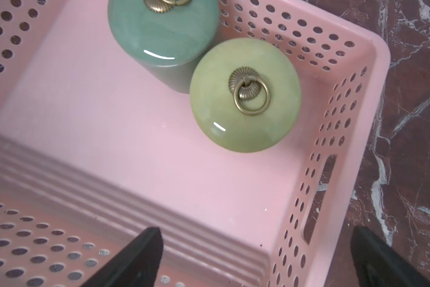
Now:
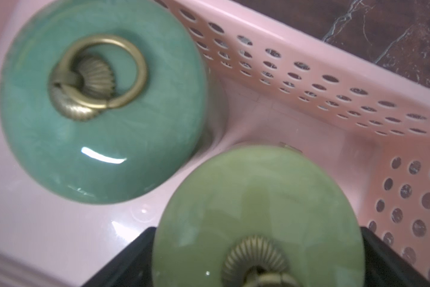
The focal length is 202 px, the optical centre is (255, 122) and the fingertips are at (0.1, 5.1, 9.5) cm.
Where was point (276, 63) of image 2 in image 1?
[256, 11]
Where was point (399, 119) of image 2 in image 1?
[328, 44]
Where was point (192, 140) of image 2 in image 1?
[212, 32]
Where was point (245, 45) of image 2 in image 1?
out of view
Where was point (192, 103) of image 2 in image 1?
[212, 13]
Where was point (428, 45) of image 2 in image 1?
[358, 22]
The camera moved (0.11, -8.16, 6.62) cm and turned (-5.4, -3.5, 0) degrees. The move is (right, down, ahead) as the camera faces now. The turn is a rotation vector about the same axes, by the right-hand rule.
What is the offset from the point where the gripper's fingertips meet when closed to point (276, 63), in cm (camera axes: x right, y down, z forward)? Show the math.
Match in image 1: (256, 11)
Lens distortion: small, but non-square pixels can throw off triangulation
Depth ≈ 10.6 cm
Right of the camera ≈ 1.1 cm
Down from the camera ≈ -2.9 cm
From the fingertips = (right, down, depth) - fingertips = (1.1, -2.9, 10.6) - (0.1, 5.1, 9.5) = (1.0, -8.0, 1.1) cm
Would the fingertips close on that exact spot? no
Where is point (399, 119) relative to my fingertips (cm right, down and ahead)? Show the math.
Match in image 1: (328, 44)
Lens distortion: small, but non-square pixels can throw off triangulation
Depth ≈ 10.8 cm
Right of the camera = (x - centre x) × depth / focal length = (399 - 255) × 10.8 / 202 = 7.7 cm
Down from the camera = (y - centre y) × depth / focal length = (119 - 122) × 10.8 / 202 = -0.2 cm
From the fingertips = (right, down, depth) - fingertips = (7.7, -0.2, 10.8) - (0.1, 5.1, 9.5) = (7.6, -5.3, 1.3) cm
Would the fingertips close on that exact spot? no
